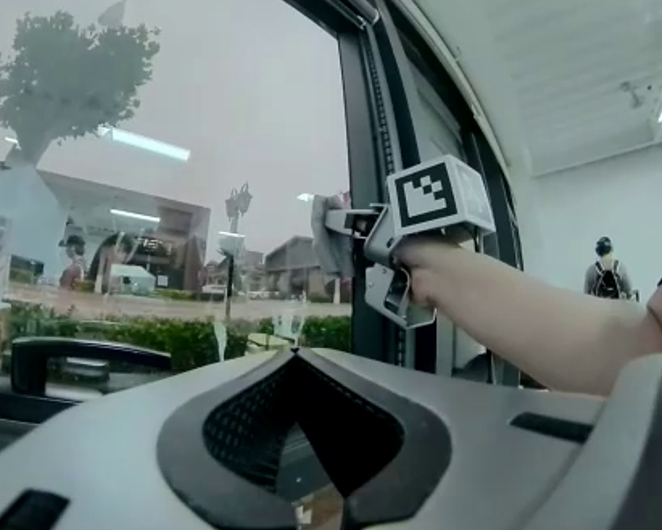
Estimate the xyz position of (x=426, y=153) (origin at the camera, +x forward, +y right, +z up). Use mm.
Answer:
(391, 170, 188)

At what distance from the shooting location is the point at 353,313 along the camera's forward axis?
379mm

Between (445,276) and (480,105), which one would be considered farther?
(480,105)

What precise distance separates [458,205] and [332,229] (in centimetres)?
15.9

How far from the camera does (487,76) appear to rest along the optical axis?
1.247m

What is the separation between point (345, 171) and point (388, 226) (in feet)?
0.772

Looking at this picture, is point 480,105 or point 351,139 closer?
point 351,139

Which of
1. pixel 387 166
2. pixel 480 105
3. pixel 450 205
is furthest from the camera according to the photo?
pixel 480 105

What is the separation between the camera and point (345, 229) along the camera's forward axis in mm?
290

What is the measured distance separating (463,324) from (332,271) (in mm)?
161

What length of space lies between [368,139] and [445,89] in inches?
64.18

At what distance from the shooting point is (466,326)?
207 mm

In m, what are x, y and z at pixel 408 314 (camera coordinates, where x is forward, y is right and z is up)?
(0.253, 0.080, -0.052)

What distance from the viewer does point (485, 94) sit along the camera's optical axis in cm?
141.1

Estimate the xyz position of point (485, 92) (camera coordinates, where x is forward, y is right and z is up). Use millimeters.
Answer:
(1393, 1176, 1190)

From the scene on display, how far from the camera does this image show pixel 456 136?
182.8 centimetres

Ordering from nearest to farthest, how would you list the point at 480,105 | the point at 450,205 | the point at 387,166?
1. the point at 450,205
2. the point at 387,166
3. the point at 480,105

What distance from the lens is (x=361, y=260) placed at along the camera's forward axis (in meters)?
0.309

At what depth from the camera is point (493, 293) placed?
0.190 m

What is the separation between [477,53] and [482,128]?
1.695 feet

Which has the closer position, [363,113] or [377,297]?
[377,297]

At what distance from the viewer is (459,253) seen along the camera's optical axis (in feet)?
0.694

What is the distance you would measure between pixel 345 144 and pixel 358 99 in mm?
97
